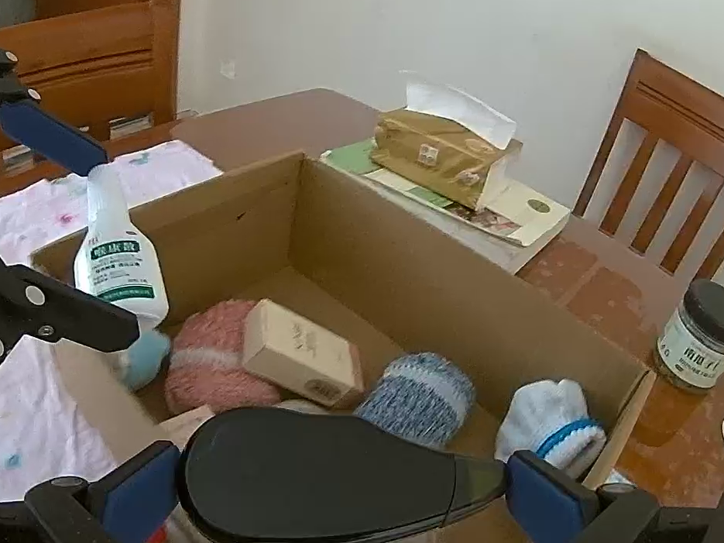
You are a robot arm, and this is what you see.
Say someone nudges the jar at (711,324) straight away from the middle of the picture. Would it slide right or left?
right
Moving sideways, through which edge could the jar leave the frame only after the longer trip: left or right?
left
